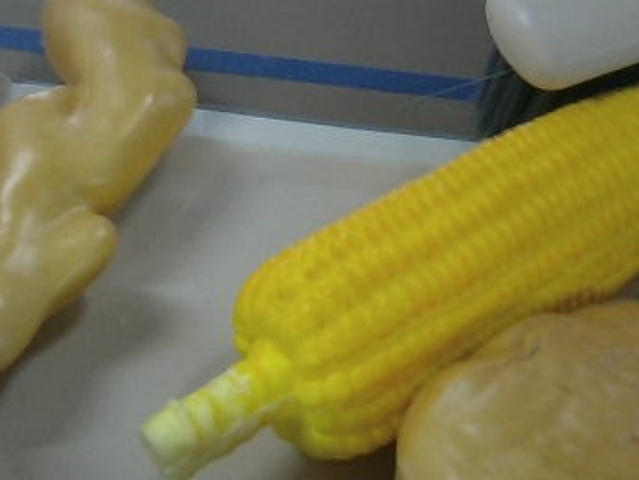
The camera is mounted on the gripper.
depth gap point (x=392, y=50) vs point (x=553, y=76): 88 mm.
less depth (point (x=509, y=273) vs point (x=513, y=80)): Point (x=509, y=273).
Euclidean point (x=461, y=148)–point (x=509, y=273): 88 mm.
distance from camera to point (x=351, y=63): 287 mm.
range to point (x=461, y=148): 271 mm.
